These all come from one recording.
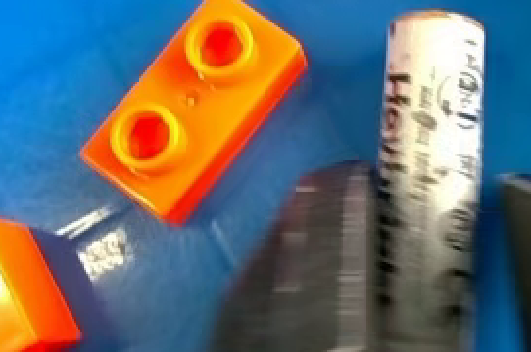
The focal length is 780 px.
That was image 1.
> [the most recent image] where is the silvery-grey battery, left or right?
right
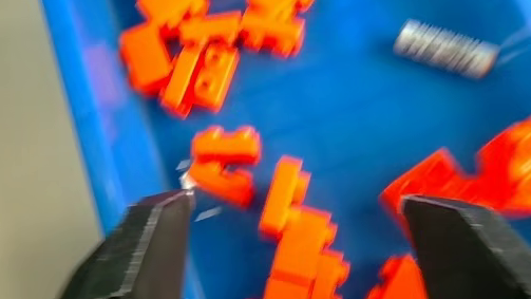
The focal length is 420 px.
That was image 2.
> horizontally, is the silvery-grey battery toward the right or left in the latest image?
right
